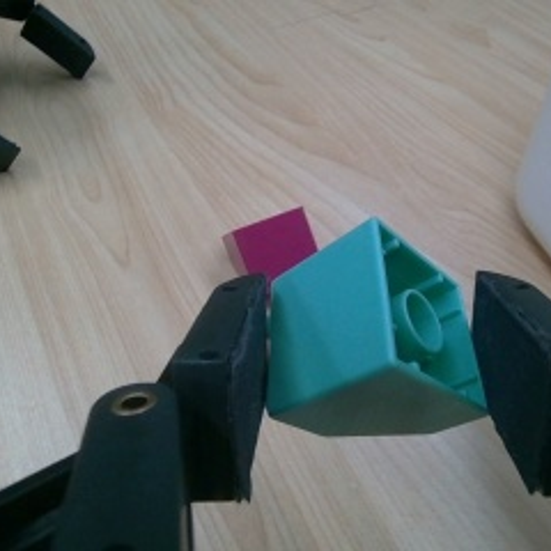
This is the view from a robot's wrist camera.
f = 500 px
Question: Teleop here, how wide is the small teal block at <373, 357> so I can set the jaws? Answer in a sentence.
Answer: The real-world width of the small teal block at <373, 357> is close to 3.6 cm.

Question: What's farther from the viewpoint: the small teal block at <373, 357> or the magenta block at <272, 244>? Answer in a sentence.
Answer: Of the small teal block at <373, 357> and the magenta block at <272, 244>, the more distant from the viewpoint is the magenta block.

